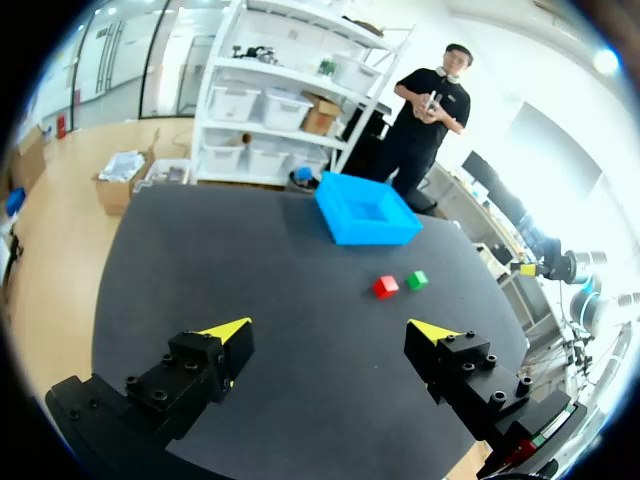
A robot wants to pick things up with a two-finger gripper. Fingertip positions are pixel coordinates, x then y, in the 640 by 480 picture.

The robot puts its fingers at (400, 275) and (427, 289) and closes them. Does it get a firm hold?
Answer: Yes

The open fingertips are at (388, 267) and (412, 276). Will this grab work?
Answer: No

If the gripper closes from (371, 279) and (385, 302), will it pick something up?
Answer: Yes

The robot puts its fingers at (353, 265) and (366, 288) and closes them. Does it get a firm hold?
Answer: No

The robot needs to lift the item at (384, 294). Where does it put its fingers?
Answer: [[372, 278], [393, 301]]

